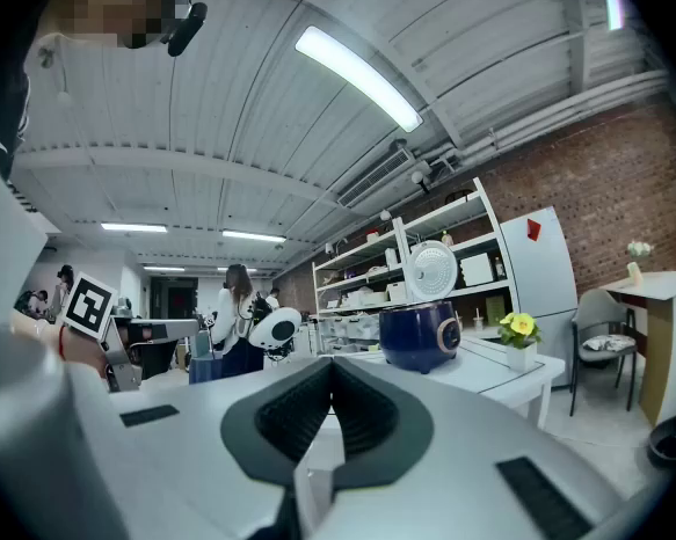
The surface at (463, 212) is how far from the surface at (463, 132)?
Roughly 1.14m in a straight line.
What is the depth value of the surface at (463, 132)?
The depth is 1.62m.
What distance separates the surface at (252, 170) from the camera?
Somewhere near 1.92m.
